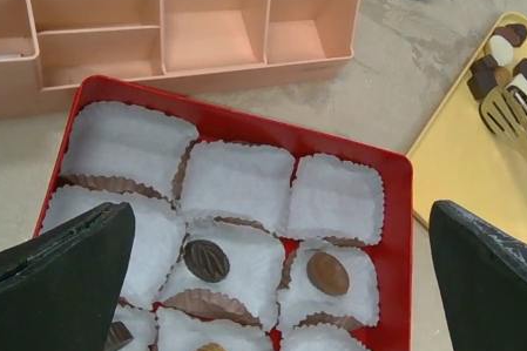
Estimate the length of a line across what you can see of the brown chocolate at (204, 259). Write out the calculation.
Actual span ≈ 3.5 cm
Opposite edges: (188, 243), (223, 278)
Span in the image = √((223 − 188)² + (278 − 243)²) = 49 px
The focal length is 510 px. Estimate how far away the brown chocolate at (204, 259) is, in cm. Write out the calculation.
Distance from the camera = focal length × actual span ÷ span in the image = 510 × 3.5 ÷ 49 = 36.4 cm
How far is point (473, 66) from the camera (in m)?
0.53
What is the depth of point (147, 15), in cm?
36.9
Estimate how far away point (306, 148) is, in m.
0.40
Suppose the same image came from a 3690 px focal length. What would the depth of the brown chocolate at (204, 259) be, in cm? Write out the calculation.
Distance from the camera = focal length × actual span ÷ span in the image = 3690 × 3.5 ÷ 49 = 263.6 cm
